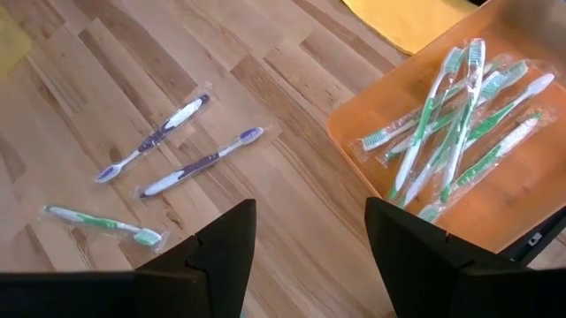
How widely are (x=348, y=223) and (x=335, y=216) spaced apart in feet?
0.05

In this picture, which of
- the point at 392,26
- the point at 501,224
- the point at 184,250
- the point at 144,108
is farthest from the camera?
the point at 144,108

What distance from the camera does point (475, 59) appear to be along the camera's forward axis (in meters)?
0.31

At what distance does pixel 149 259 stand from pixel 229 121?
20.1cm

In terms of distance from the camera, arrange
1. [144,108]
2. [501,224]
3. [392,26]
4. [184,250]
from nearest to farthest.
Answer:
[184,250], [501,224], [392,26], [144,108]

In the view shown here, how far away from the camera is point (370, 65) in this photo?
1.178 feet

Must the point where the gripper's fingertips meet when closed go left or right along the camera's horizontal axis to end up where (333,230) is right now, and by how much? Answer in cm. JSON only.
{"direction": "right", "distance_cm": 4.1}

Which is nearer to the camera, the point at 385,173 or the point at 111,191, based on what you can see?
the point at 385,173

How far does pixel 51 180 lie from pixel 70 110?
4.19 inches

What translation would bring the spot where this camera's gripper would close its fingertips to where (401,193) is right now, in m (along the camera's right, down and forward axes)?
(0.111, 0.018, 0.197)

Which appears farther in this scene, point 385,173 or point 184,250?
point 385,173

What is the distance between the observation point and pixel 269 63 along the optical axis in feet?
1.26

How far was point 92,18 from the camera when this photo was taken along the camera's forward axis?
459mm

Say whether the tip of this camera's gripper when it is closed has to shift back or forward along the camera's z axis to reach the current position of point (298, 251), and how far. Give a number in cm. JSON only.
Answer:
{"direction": "forward", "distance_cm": 21.8}

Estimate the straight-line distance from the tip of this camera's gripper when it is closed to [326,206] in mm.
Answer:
229

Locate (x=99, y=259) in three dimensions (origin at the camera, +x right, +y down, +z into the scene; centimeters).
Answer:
(-24.5, 13.0, 36.8)

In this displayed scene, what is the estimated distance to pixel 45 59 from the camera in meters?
0.46

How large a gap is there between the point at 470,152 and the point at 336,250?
0.598 ft

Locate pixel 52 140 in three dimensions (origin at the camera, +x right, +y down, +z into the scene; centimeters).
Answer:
(-35.0, -2.8, 42.1)

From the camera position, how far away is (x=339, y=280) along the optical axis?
313mm

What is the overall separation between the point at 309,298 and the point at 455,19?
1.222 ft

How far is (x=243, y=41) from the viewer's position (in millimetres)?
399

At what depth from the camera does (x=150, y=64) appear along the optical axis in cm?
41.9

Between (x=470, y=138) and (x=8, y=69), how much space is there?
0.69 metres

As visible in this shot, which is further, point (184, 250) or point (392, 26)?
point (392, 26)

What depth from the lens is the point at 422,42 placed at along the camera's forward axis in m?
0.35

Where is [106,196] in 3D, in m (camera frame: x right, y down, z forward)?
(-0.246, 0.051, 0.385)
